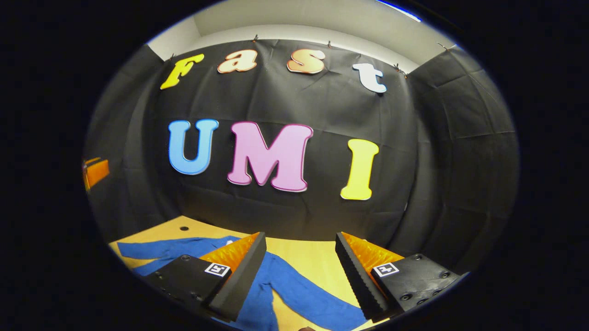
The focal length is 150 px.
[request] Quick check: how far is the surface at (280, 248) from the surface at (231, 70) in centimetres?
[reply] 107.9 cm
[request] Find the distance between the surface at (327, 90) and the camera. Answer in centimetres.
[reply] 60.8 cm
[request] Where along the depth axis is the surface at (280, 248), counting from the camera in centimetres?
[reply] 58.6 cm
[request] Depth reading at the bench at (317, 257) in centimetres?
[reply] 51.5 cm
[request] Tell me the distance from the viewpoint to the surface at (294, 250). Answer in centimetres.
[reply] 57.1 cm
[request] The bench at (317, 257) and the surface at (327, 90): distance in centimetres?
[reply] 86.1 cm
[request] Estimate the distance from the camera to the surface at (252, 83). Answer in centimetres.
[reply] 59.5 cm
